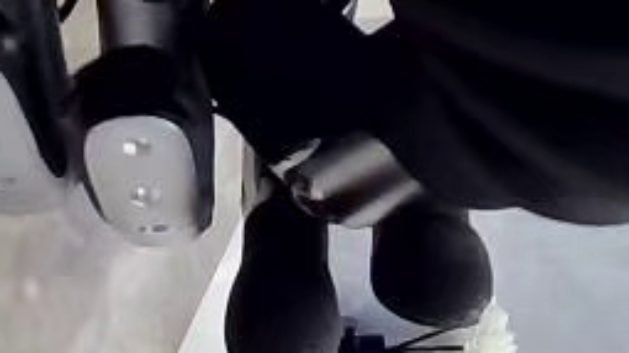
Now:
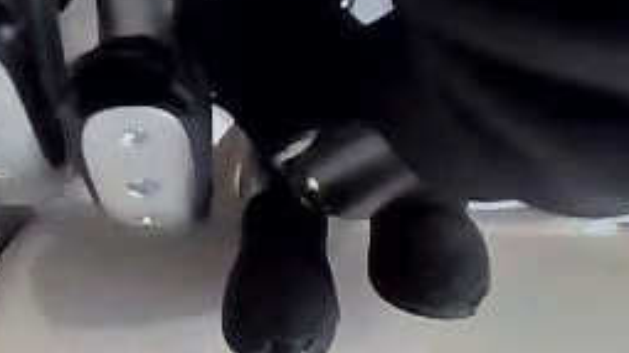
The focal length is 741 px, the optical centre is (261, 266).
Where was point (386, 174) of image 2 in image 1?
on the gripper
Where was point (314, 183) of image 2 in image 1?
on the gripper
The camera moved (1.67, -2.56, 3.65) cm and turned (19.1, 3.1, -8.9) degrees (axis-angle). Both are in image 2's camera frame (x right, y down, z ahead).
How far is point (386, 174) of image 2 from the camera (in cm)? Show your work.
Match in image 1: it moves with the camera, so can't triangulate
Estimated depth ~ 8.2 cm
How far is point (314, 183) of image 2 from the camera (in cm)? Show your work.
Match in image 1: it moves with the camera, so can't triangulate
Estimated depth ~ 8.5 cm
